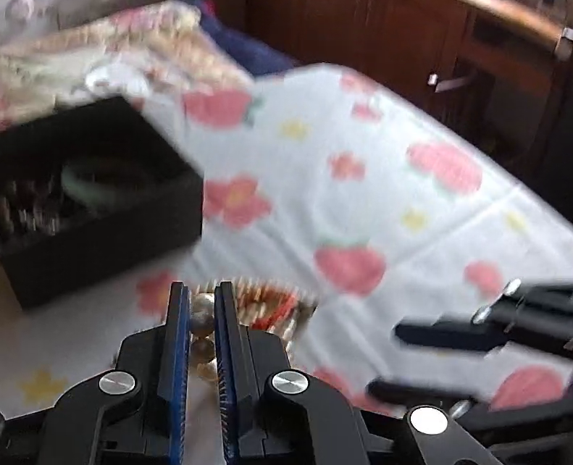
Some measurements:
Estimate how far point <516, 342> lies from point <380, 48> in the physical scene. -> About 143.2 centimetres.
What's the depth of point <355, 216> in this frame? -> About 33.4 centimetres.
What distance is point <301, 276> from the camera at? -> About 28.7 centimetres.
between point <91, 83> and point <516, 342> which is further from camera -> Point <91, 83>.
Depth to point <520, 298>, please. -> About 21.9 centimetres.
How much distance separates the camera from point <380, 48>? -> About 144.3 centimetres.
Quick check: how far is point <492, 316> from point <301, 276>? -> About 12.4 centimetres.
